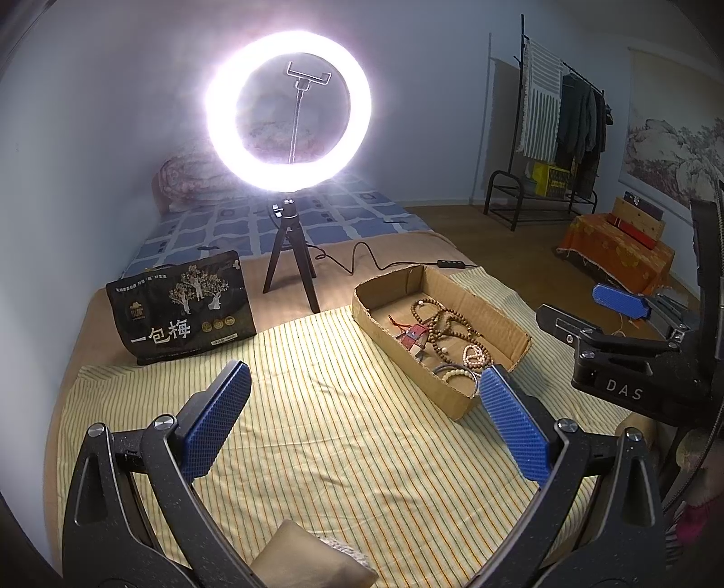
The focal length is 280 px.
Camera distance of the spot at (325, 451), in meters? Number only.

0.285

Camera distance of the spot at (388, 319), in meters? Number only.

0.474

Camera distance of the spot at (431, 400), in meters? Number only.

0.348

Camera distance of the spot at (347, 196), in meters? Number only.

1.136

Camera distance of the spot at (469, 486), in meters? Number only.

0.243

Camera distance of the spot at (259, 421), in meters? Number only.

0.308

